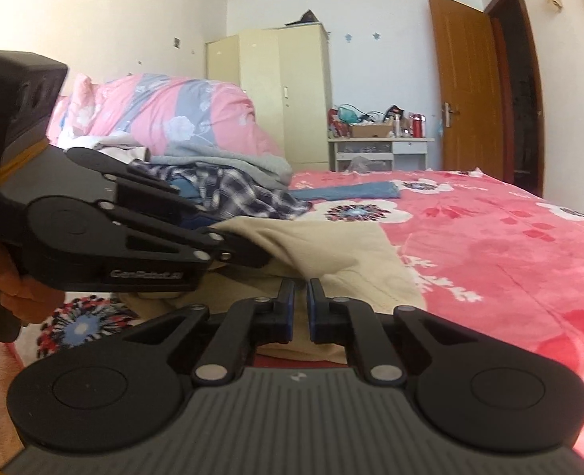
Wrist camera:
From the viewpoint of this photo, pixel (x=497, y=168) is 224.0 centimeters away.
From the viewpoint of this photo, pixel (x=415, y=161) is 225.9 centimeters away.
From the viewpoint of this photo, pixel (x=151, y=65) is 171.3 centimeters away.
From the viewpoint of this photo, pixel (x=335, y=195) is 78.0 centimeters away.
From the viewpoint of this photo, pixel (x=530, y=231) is 40.4 centimeters away.
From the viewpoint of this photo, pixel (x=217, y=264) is 15.9 centimeters away.
